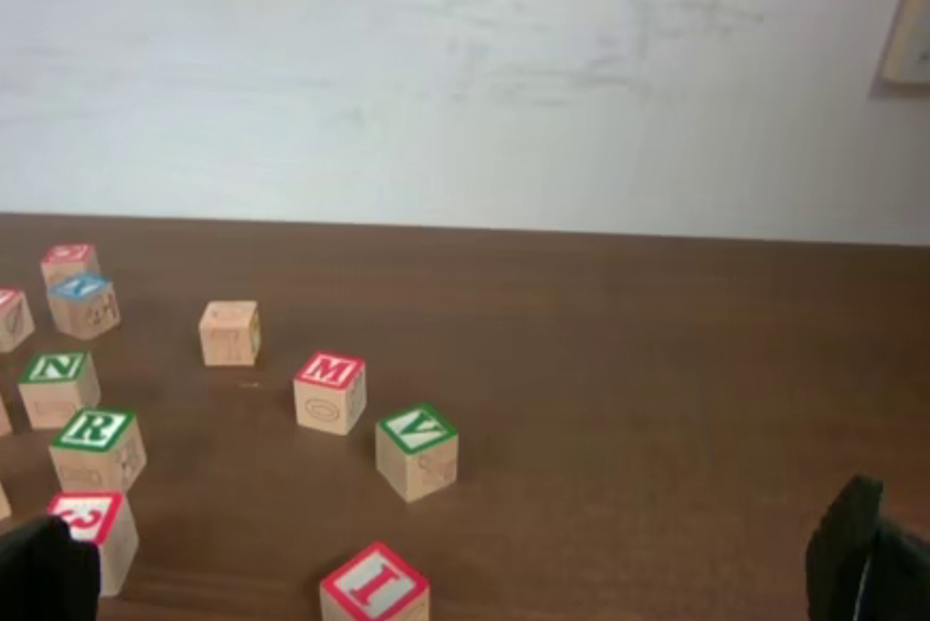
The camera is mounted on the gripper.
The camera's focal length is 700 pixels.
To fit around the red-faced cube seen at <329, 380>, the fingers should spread 3.9 cm.
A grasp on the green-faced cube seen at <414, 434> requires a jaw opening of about 4.5 cm.
